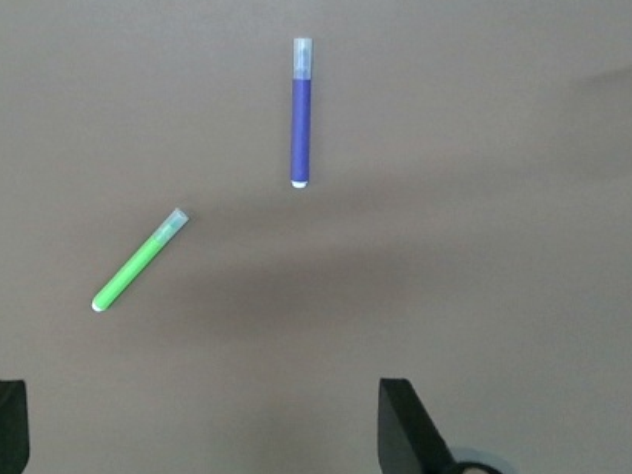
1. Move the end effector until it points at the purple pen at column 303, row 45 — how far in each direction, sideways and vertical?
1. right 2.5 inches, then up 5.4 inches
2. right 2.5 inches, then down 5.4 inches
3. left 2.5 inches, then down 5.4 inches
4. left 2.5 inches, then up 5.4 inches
1. right 2.5 inches, then up 5.4 inches
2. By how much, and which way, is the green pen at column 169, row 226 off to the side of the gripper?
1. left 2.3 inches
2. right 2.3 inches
1. left 2.3 inches
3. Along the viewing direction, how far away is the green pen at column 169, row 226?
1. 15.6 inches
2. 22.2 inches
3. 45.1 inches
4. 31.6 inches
2. 22.2 inches
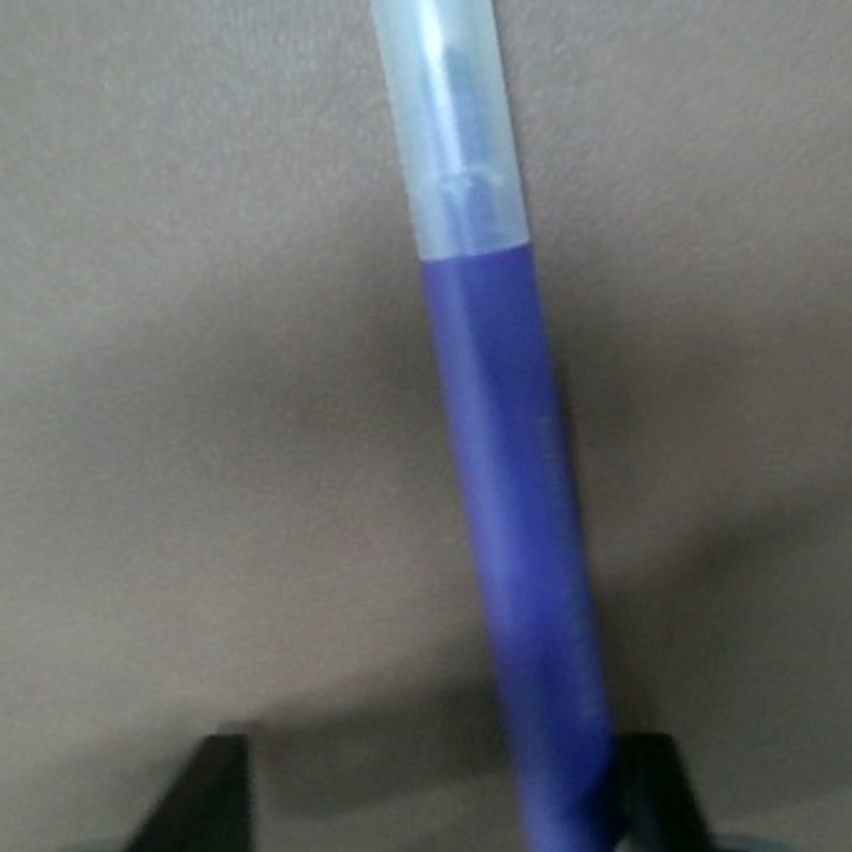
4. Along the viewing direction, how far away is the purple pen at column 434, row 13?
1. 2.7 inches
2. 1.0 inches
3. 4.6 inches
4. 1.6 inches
3. 4.6 inches
